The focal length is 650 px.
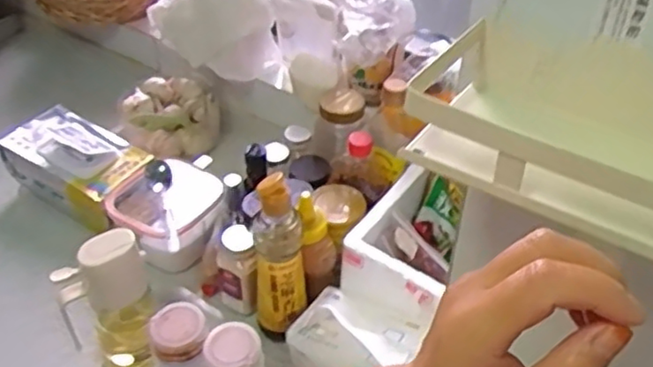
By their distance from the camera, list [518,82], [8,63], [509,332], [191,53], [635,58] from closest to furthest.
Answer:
1. [509,332]
2. [635,58]
3. [518,82]
4. [191,53]
5. [8,63]

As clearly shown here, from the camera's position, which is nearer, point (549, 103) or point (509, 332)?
point (509, 332)

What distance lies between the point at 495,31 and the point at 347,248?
0.404 m

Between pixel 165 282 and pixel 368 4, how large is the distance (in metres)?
0.479

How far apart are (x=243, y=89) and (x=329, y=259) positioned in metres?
0.434

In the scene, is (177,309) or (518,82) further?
(177,309)

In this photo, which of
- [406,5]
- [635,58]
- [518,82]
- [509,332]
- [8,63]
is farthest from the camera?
[8,63]

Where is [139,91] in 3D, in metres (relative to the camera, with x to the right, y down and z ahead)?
(-0.310, -0.154, 1.092)

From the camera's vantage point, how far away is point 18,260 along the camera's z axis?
92.4 cm

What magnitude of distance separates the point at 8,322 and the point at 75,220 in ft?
0.529

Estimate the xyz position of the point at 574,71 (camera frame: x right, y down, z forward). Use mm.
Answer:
(147, -66, 375)

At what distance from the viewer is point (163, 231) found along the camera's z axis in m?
0.876

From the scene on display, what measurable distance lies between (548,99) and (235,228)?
0.513 metres

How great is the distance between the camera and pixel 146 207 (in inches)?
36.17

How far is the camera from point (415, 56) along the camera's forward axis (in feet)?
3.145

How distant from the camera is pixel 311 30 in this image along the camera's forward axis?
1025 mm

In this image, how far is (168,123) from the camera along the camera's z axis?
109.4 cm

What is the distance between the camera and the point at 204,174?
947mm

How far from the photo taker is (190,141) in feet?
3.591

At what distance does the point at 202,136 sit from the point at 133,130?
0.111 m

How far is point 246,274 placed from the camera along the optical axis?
0.823m

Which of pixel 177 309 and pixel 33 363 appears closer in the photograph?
pixel 177 309

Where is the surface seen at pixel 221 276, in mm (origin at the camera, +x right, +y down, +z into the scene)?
(-134, 119, 840)
